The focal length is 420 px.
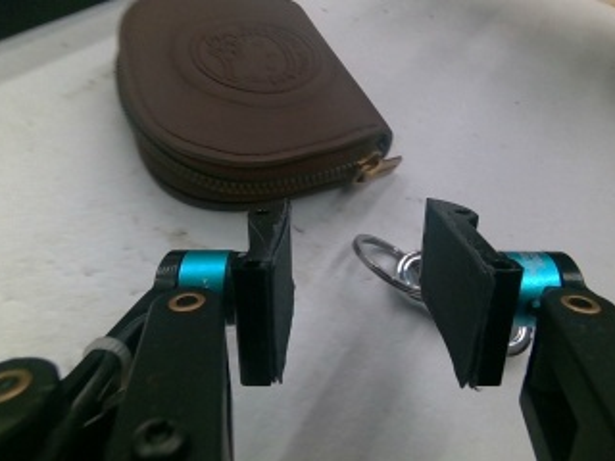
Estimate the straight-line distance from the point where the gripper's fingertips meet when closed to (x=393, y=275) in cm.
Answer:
3.8

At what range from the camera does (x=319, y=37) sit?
0.583 ft

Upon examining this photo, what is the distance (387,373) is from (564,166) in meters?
0.15

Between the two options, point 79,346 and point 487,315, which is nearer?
point 487,315

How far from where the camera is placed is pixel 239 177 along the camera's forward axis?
13.3 centimetres

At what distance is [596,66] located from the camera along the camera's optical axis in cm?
27.4

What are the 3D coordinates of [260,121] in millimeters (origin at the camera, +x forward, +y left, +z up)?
(139, 16, 36)

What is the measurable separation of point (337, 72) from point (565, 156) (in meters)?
0.13

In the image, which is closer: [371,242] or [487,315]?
[487,315]

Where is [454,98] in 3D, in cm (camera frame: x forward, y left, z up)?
(22.0, -7.9, 7.0)

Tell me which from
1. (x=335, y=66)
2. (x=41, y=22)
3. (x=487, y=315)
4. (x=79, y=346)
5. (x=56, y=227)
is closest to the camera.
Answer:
(x=487, y=315)

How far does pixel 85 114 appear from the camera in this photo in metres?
0.17

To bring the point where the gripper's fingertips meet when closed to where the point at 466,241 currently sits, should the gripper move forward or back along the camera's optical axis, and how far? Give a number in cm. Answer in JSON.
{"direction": "back", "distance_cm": 3.2}

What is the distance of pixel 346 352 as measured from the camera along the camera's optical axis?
12.6 centimetres

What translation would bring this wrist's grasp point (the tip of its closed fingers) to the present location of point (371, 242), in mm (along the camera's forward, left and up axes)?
(39, -10, 3)

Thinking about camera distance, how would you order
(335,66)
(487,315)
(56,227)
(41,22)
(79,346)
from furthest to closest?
(41,22)
(335,66)
(56,227)
(79,346)
(487,315)

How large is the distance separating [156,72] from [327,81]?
6.2 cm

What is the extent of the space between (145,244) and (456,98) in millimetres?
173

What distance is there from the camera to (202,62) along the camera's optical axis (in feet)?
0.50

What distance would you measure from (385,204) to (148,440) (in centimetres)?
13.3

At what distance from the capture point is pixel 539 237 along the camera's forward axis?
6.64 inches

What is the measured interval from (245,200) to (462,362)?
0.09 m

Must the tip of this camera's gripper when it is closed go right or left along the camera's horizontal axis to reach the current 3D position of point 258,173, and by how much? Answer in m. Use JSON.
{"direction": "left", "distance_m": 0.029}

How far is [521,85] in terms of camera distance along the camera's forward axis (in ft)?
0.79

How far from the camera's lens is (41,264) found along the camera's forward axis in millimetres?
127

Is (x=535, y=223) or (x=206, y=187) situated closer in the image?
(x=206, y=187)

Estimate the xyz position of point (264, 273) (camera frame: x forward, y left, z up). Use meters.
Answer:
(0.073, 0.007, -0.008)
